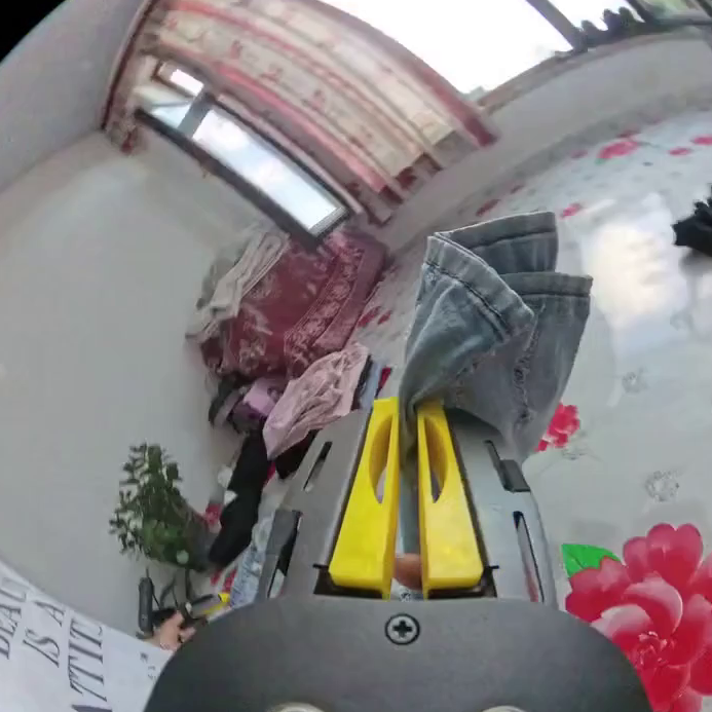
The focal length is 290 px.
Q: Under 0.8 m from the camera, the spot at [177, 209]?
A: no
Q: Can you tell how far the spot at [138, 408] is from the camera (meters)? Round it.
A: 1.3 m
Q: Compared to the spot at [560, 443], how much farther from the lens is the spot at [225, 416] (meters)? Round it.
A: 1.1 m
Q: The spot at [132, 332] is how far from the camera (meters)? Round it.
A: 1.4 m
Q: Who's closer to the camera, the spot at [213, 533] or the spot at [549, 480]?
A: the spot at [549, 480]
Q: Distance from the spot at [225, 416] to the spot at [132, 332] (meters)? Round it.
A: 0.8 m
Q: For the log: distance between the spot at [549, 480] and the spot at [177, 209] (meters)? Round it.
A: 2.5 m
